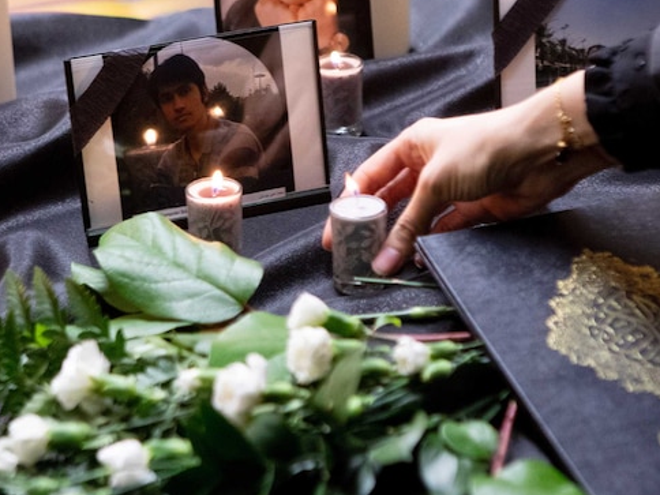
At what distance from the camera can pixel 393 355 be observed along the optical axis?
770mm

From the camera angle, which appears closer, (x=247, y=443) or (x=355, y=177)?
(x=247, y=443)

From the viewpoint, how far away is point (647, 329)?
83 cm

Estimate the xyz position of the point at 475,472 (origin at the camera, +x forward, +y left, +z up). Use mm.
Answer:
(715, -81, -125)

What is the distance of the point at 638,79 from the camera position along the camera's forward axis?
0.89 m

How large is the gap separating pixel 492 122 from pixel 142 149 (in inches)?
11.5

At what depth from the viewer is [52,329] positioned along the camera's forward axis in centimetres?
81

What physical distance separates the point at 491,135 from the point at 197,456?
1.22 ft

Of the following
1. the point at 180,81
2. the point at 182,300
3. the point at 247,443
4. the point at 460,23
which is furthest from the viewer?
the point at 460,23

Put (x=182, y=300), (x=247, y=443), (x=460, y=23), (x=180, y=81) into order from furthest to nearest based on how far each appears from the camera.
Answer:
(x=460, y=23) → (x=180, y=81) → (x=182, y=300) → (x=247, y=443)

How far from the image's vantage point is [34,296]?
862 mm

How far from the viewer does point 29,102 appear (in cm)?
124

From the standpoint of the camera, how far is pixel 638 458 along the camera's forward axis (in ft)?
2.40

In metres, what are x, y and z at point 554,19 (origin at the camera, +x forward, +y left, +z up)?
(1.19, -0.21, 0.21)

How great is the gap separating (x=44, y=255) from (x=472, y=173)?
1.19 feet

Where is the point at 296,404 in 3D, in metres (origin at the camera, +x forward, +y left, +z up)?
(0.72, 0.02, -0.09)

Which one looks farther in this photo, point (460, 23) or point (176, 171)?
point (460, 23)

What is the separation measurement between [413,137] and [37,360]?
0.38m

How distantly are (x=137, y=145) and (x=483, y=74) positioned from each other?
0.44 m

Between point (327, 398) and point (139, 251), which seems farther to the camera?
point (139, 251)

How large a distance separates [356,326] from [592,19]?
1.68ft

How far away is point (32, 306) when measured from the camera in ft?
3.13

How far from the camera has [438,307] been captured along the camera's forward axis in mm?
899
